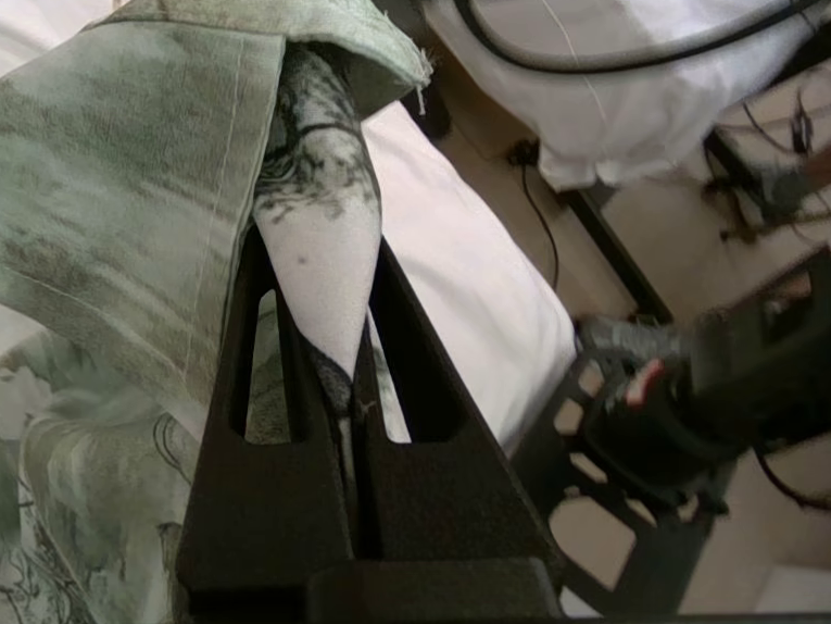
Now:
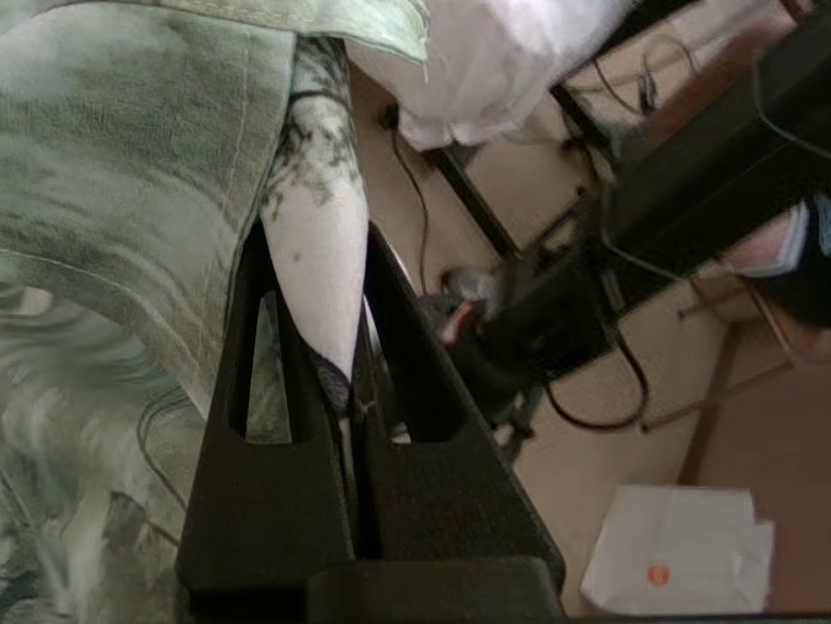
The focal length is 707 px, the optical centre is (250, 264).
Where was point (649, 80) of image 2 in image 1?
[803, 120]
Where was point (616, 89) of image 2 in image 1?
[766, 129]
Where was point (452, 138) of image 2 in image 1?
[596, 177]
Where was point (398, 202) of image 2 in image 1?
[524, 243]
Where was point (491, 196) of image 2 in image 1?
[628, 239]
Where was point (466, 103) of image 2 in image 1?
[617, 141]
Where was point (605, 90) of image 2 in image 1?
[754, 130]
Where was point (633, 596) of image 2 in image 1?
out of view
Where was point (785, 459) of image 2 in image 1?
out of view
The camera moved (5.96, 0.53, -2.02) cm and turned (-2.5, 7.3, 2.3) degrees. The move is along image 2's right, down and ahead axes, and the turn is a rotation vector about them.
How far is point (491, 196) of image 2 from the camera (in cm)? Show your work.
Same point in image 1: (628, 239)
Lens distortion: small
Corrected for the turn = (628, 239) rotated by (2.5, -7.3, -2.3) degrees = (518, 198)
Disparity in x = 518 - 491 = 27 px
Pixels from centre = 518 - 250 = 268 px
Depth = (focal length * move right - pixels from centre * move ahead) / disparity = (707 * 5.96 - 268 * (-2.02)) / 27 = (4213.72 - (-541.36)) / 27 = 4755.08 / 27 = 176.1 cm
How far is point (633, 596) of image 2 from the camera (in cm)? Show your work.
Same point in image 1: out of view, so can't triangulate
Estimated depth ≈ 143.7 cm
